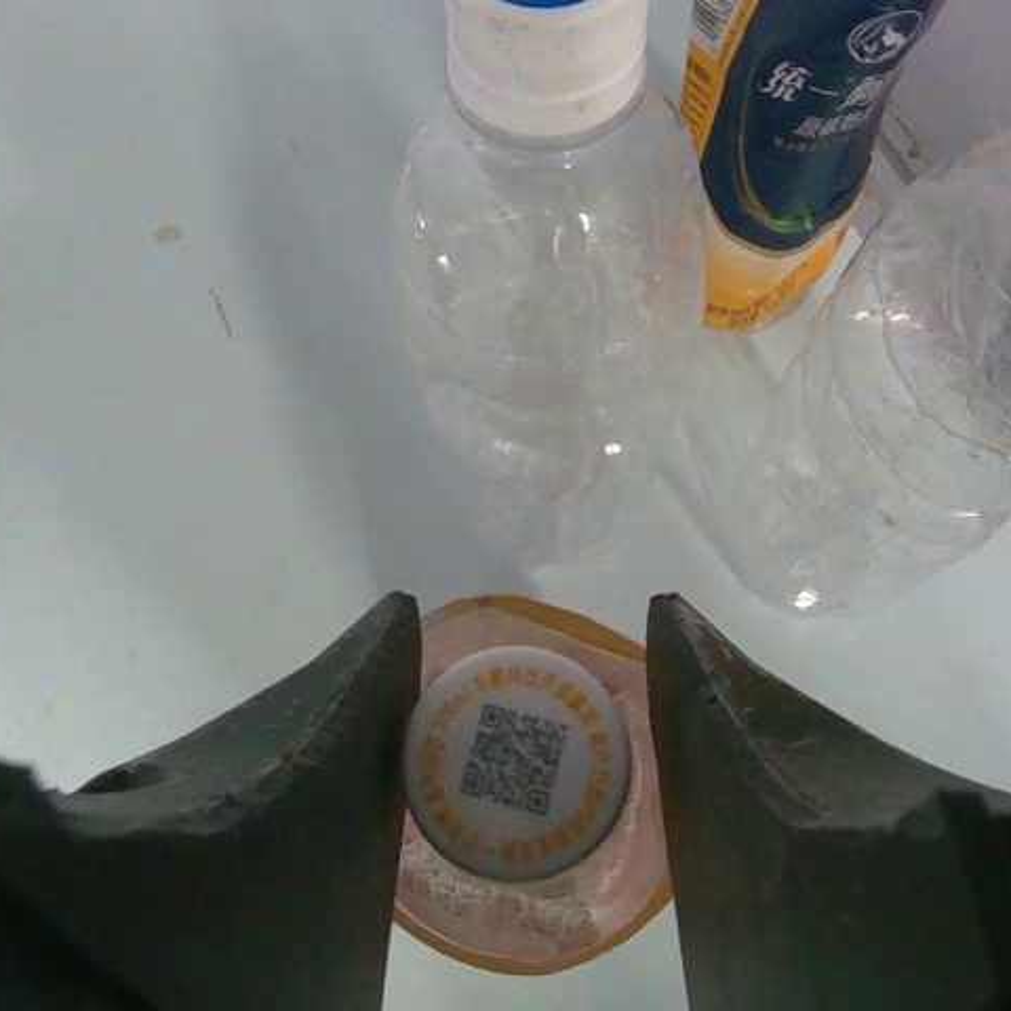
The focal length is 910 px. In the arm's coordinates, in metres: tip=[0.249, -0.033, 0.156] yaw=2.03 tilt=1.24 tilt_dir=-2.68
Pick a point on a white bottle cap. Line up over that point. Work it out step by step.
White bottle cap: at (519, 759)
Where the gripper would land: (549, 728)
Error right in the image ≈ 0.000 m
Error up in the image ≈ -0.025 m
Image right, in the arm's axes = (cos(yaw), sin(yaw)) = (cos(2.03), sin(2.03)) = (-0.443, 0.896)
Image up, in the arm's axes = (-sin(yaw), cos(yaw)) = (-0.896, -0.443)
Move = error right × image right + error up × image up = 0.000 × (-0.443, 0.896) + (-0.025) × (-0.896, -0.443) = (0.022, 0.011) m
New position = tip + move = (0.249, -0.033) + (0.022, 0.011) = (0.271, -0.022) m
Length of the move = √(0.022² + 0.011²) = 0.025 m
Lined up to begin with (within 0.02 m)? 0.025 ≥ 0.02, so no
